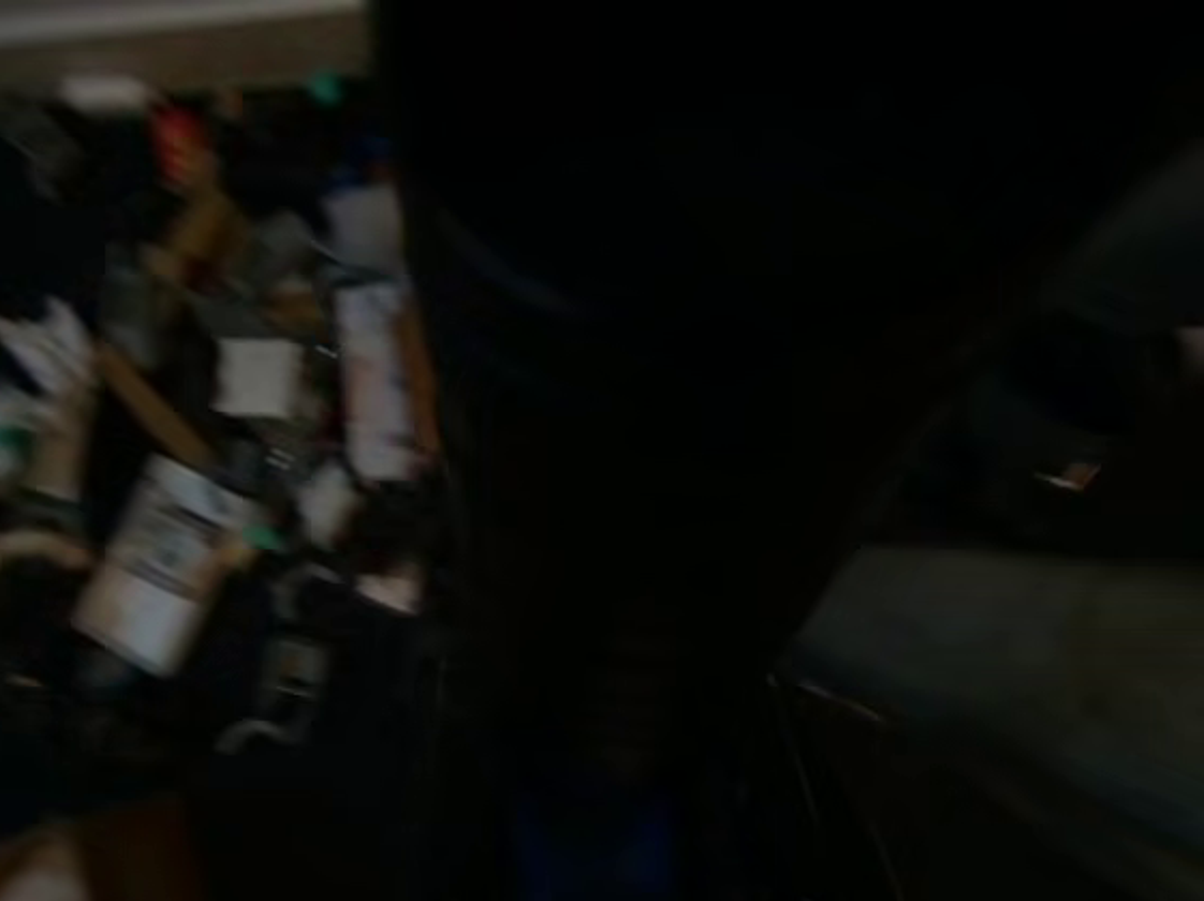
**I'm curious how wide the litter located at 174,537 is. Answer in centimetres. Tell me briefly.**
roughly 9.6 cm

**From this vantage point, how far off is the litter located at 174,537? Answer in centimetres. Answer in a sentence.**
It's 70.5 cm away.

